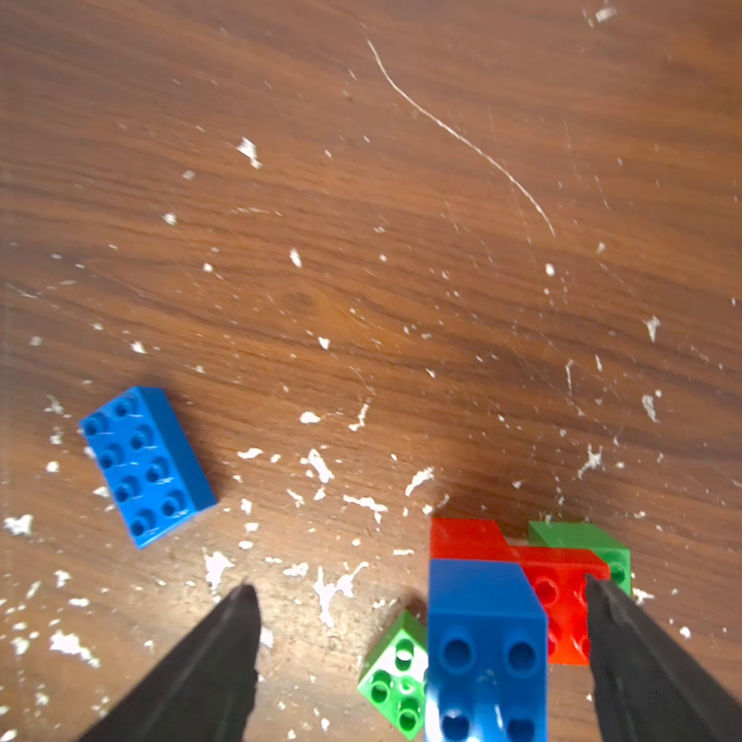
How far would the fingers have to move in a straight line to touch the blue brick @ 161,493, in centimeters? Leave out the unit.
Answer:
15.0
how far is the green square lego brick @ 548,534 away from the gripper tips
I need it in centimeters. Leave out the unit.
Answer:
10.9
